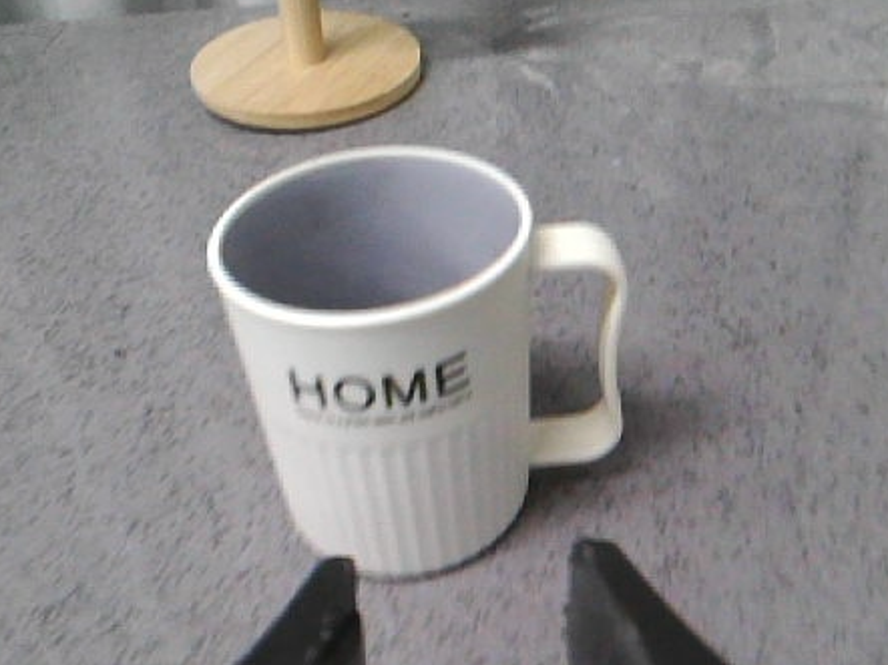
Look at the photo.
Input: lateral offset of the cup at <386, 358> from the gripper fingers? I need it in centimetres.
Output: 1.8 centimetres left
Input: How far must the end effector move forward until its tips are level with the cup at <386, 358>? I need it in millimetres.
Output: around 105 millimetres
